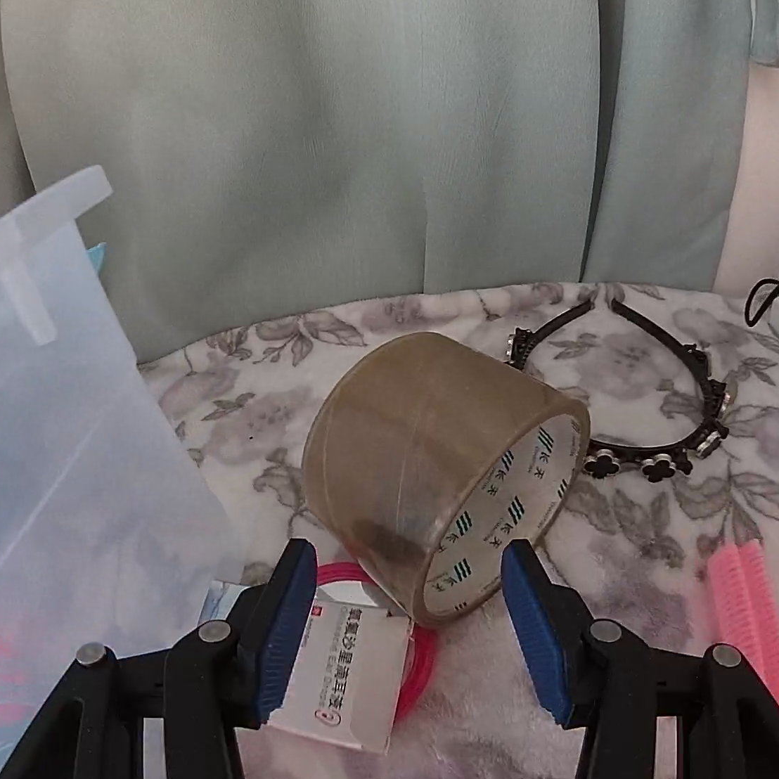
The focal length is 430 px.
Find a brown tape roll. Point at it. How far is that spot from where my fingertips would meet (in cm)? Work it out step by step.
Where the fingertips would meet: pixel (404, 550), depth: about 13.1 cm
Brown tape roll: pixel (443, 469), depth: about 9.6 cm
Ahead = object depth - fingertip depth = 9.6 - 13.1 = -3.5 cm
Right of the fingertips: about 0.9 cm
Down from the fingertips: about -2.8 cm
Straight-line distance = sqrt(ahead^2 + right^2 + down^2) = sqrt((-3.5)^2 + 0.9^2 + (-2.8)^2) = 4.6 cm
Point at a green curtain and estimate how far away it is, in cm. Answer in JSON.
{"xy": [303, 131], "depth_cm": 19.4}
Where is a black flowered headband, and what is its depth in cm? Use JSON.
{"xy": [713, 399], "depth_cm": 18.6}
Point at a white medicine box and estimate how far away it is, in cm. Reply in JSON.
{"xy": [345, 680], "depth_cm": 10.8}
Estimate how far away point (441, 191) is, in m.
0.21
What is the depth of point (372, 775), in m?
0.11
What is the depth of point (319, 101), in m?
0.18
